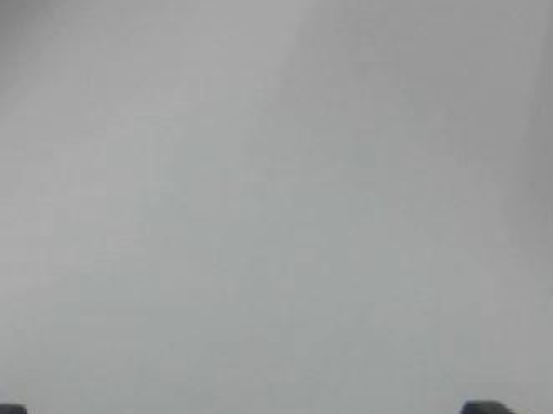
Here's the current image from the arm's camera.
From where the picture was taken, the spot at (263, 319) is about 12.8in away.
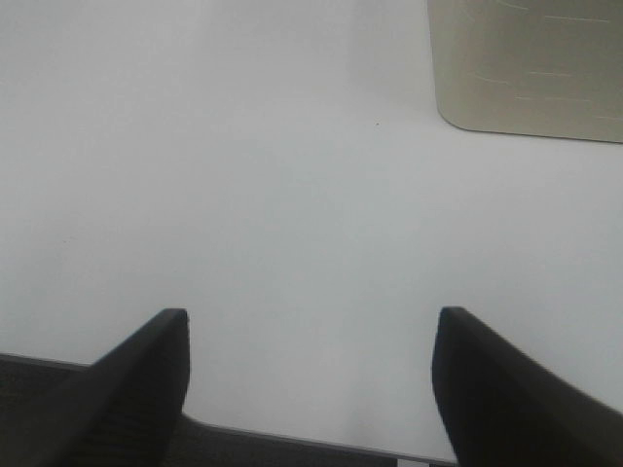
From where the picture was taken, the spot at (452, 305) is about 14.3in away.
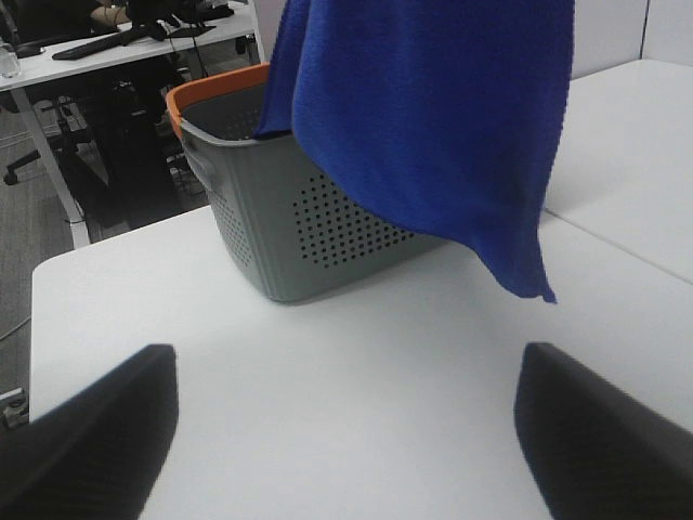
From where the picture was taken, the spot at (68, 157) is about 91.8in away.
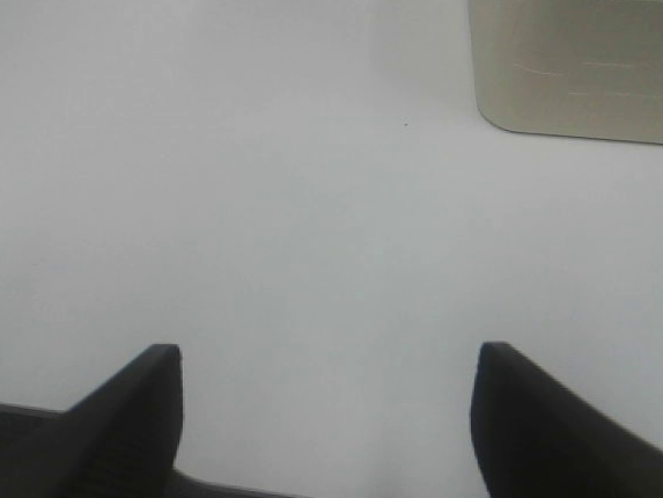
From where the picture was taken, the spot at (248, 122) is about 18.4in away.
